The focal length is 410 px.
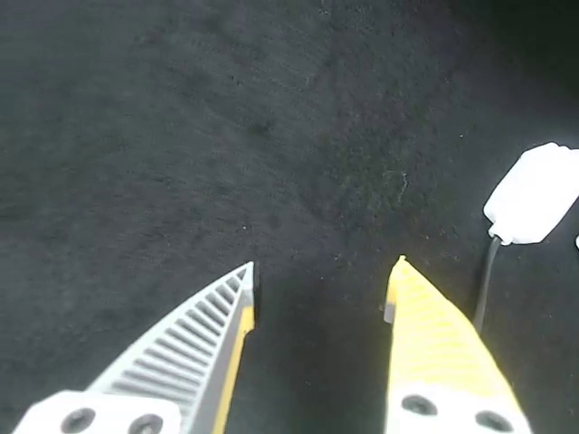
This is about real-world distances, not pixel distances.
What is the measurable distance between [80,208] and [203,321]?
0.311ft

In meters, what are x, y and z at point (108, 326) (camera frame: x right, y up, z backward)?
(-0.068, -0.046, -0.163)

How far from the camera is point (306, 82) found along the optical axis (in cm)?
20.4

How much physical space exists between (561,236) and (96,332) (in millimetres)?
237

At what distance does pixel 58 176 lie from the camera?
169mm

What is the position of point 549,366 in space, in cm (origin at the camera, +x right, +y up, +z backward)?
(13.7, -7.9, -20.9)

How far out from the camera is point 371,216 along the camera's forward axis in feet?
0.65

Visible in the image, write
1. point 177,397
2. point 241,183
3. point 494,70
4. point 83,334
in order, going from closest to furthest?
point 177,397, point 83,334, point 241,183, point 494,70

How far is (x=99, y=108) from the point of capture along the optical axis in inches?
6.98

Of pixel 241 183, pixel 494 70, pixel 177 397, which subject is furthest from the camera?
pixel 494 70

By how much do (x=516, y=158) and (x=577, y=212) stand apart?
47 mm

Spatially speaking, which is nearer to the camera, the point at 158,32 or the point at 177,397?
the point at 177,397

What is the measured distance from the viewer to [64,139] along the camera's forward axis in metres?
0.17

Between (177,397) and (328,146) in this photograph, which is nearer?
(177,397)

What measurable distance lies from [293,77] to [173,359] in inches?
6.03

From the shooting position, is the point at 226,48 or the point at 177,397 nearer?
the point at 177,397

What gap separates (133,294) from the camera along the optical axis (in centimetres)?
16.7

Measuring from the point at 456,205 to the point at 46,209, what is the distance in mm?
190

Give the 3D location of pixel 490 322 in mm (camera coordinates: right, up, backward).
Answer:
(105, -55, -205)

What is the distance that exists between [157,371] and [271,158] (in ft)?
0.40

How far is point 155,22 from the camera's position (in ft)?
0.62

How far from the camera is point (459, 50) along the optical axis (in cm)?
23.2

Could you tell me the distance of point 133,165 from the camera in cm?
17.6
